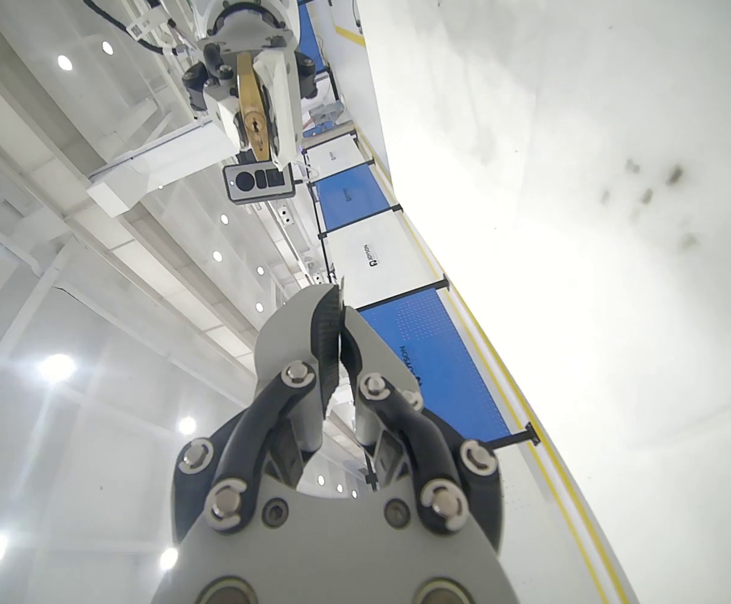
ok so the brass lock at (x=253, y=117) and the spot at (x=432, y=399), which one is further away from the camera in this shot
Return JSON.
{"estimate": "spot at (x=432, y=399)"}
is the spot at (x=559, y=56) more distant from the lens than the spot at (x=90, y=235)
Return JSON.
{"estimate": false}
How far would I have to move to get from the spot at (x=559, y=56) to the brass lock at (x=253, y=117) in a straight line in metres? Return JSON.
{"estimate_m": 0.19}
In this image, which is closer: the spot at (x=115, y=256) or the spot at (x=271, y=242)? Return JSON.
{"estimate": "spot at (x=115, y=256)"}
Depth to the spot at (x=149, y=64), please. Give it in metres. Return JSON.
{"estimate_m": 3.79}
